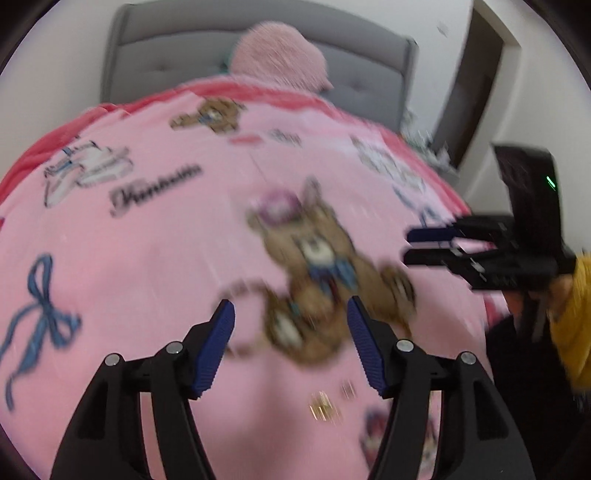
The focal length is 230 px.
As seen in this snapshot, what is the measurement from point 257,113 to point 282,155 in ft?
0.816

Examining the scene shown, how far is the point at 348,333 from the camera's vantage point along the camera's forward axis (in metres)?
0.208

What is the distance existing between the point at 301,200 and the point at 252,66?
2.163ft

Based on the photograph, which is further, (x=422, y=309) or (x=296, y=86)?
(x=296, y=86)

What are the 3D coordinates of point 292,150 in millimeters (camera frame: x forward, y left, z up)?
(460, -1, 211)

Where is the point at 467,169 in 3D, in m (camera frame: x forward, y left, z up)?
(1.727, -1.809, 0.816)

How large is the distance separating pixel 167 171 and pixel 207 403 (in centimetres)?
33.2

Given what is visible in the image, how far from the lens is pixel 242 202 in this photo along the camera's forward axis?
31.5 cm

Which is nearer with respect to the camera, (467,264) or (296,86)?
(467,264)

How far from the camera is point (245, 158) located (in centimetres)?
39.2

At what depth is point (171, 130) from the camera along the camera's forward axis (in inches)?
17.16

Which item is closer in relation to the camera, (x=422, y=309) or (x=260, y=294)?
(x=260, y=294)

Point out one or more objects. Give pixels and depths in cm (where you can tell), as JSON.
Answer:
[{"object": "dark cursive word", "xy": [157, 190], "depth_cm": 28.1}, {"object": "mustard-yellow knit sleeve", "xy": [576, 321]}, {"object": "grey tufted fabric headboard", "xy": [155, 62]}, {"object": "soft pink fleece blanket", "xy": [147, 258], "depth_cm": 21.1}]

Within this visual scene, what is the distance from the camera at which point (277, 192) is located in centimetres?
34.7

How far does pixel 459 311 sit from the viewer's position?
0.834 feet

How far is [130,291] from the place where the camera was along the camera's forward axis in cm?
18.1

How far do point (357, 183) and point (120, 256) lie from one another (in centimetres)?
40.7

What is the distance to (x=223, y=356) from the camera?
166mm
